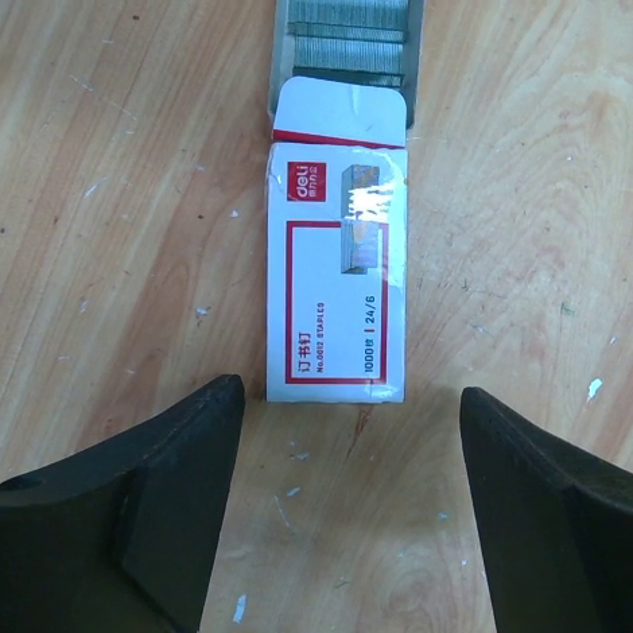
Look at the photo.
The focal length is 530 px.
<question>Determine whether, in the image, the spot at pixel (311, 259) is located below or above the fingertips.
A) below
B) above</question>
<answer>B) above</answer>
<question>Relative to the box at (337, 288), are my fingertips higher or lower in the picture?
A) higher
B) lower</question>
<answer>B) lower</answer>
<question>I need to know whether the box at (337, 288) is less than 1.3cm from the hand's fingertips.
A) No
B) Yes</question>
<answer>A) No</answer>
